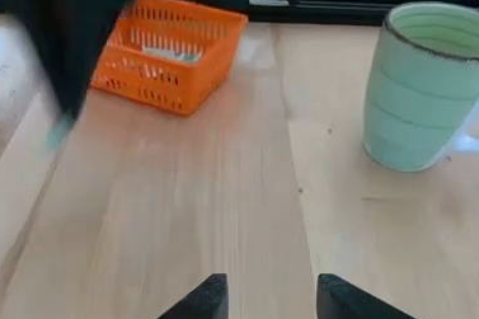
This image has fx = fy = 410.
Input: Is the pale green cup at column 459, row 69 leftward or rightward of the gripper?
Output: right
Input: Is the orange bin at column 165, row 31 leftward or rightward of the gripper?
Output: left
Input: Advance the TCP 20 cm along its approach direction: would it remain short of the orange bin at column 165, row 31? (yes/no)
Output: yes
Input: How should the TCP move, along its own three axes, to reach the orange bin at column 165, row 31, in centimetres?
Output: 7.9 left; 8.9 up; 37.3 forward
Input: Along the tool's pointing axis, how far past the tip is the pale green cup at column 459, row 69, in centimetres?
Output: 17.0
